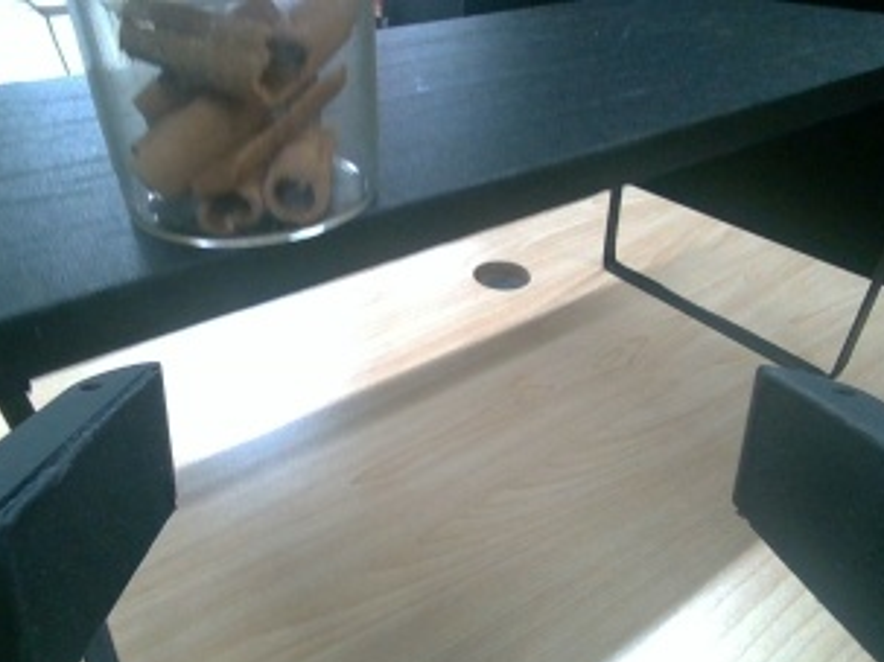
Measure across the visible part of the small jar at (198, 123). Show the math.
Actual span ~ 6.0 cm
Opposite edges: (100, 123), (374, 123)
Span in the image = 374 - 100 = 274 px
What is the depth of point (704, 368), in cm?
44.5
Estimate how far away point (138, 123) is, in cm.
13.0
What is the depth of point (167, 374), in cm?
45.0
